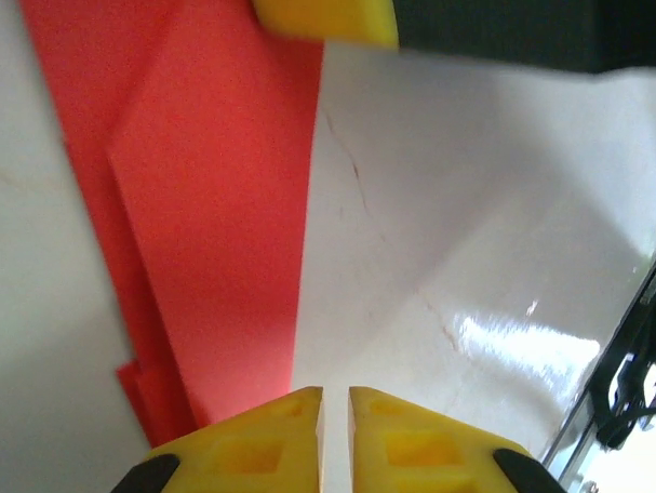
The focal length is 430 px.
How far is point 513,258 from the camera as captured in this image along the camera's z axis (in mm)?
182

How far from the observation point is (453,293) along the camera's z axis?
0.517 feet

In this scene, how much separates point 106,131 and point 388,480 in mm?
78

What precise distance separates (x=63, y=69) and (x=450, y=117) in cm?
11.2

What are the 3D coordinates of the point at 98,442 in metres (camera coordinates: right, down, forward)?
(-0.048, 0.041, 0.088)

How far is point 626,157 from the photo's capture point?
24.7 cm

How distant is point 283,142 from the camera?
105 mm

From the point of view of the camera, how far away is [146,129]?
8.5 cm

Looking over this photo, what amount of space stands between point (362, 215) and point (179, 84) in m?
0.06

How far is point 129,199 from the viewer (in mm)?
85

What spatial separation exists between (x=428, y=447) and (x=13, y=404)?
0.08 m

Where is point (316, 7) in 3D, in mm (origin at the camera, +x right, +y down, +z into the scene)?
(-2, -44, 79)

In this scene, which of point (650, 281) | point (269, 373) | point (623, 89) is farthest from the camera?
point (650, 281)

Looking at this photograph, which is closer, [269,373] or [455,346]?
[269,373]

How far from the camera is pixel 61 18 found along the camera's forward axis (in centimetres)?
7.4

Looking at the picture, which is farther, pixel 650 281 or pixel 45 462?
pixel 650 281

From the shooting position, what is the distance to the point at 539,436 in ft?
0.73

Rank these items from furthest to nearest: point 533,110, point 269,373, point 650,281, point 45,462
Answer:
1. point 650,281
2. point 533,110
3. point 269,373
4. point 45,462

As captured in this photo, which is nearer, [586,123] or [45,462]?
[45,462]

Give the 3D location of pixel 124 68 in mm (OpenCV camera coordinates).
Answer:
(-39, -34, 81)

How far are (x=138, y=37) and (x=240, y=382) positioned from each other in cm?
8.0

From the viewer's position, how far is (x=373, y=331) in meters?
0.13

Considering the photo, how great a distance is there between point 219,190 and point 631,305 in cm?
30.8
